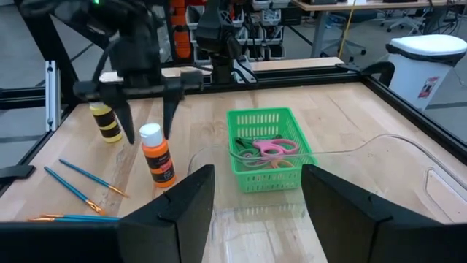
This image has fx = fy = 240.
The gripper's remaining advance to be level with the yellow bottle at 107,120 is 0.306 m.
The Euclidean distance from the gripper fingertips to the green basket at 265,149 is 0.263 m.
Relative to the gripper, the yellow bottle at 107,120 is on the left.
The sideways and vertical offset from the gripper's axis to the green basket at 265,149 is 0.038 m to the right and 0.098 m down.
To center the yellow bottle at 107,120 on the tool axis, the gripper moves 0.238 m to the left and 0.071 m down.
